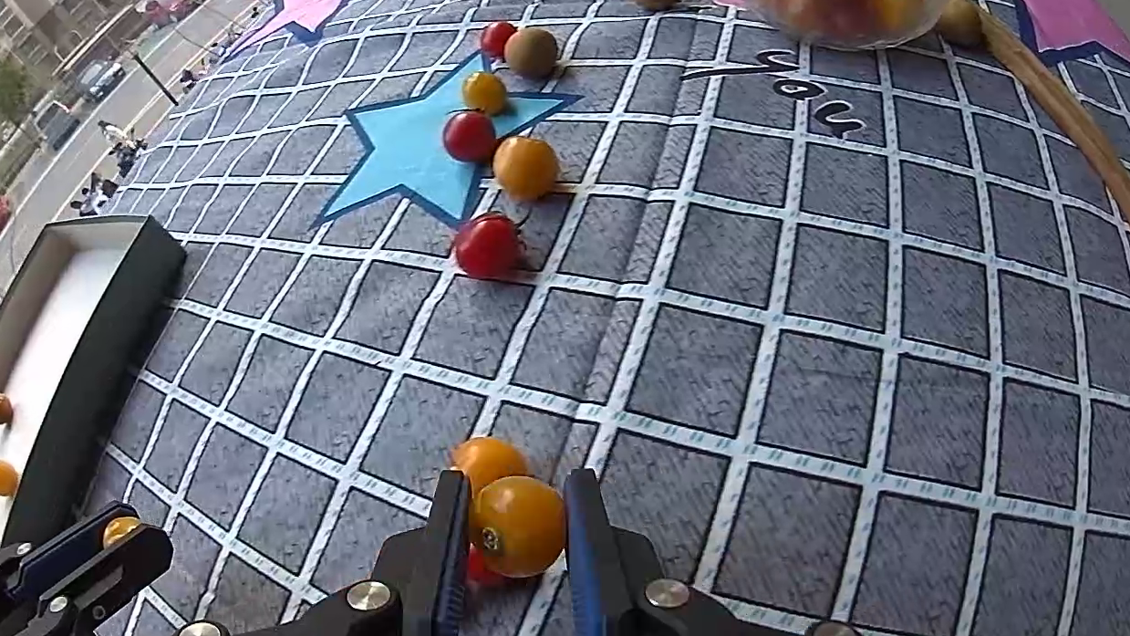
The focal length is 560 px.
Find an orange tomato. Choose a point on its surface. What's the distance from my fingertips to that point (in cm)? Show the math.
Where the fingertips would meet: pixel (517, 503), depth ≈ 12.9 cm
Orange tomato: pixel (519, 525), depth ≈ 10.8 cm
Ahead = object depth - fingertip depth = 10.8 - 12.9 = -2.1 cm
Right of the fingertips ≈ 0.0 cm
Down from the fingertips ≈ -0.1 cm
Straight-line distance = √(ahead² + right² + down²) = √((-2.1)² + 0.0² + (-0.1)²) = 2.1 cm
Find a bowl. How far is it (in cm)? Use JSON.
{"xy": [818, 6], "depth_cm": 18.1}
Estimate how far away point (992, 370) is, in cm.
12.5
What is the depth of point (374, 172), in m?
0.256
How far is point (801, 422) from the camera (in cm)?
14.3
